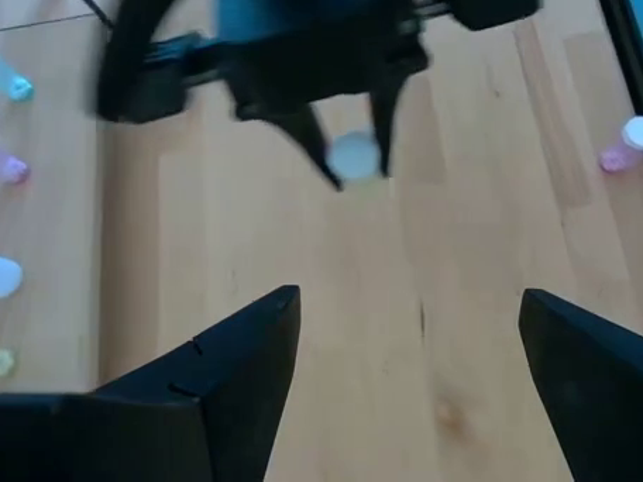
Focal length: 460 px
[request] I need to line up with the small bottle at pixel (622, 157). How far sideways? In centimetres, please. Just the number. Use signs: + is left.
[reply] -21.8
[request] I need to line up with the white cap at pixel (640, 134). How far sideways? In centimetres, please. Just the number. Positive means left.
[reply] -20.7
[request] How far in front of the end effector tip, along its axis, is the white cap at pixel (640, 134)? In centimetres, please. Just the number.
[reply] 27.6
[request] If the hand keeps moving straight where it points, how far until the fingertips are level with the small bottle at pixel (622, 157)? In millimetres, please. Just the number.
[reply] 316
